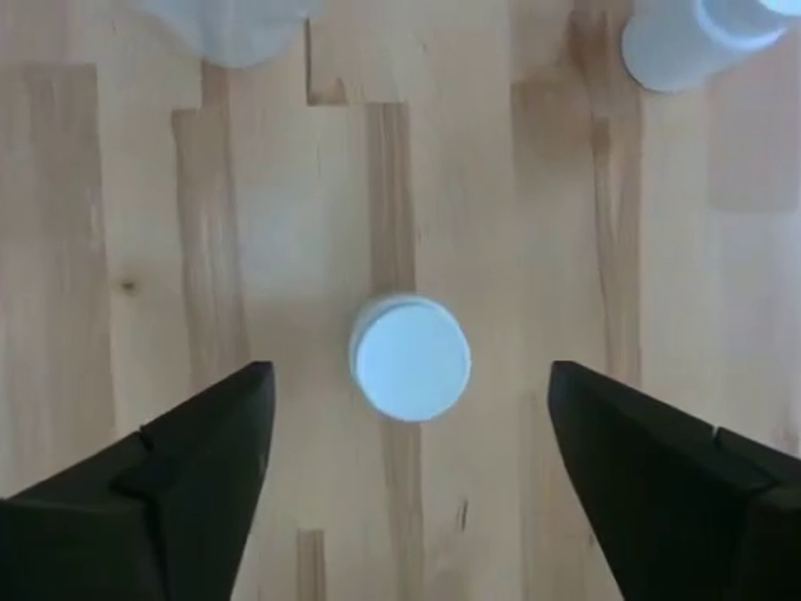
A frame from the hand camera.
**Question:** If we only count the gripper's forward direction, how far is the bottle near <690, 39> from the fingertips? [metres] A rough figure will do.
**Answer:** 0.12 metres

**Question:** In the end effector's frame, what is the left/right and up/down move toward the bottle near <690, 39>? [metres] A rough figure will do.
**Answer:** 0.10 metres right, 0.08 metres up

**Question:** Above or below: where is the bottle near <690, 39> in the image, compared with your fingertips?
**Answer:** above

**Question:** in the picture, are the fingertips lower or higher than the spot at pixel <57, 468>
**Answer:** higher

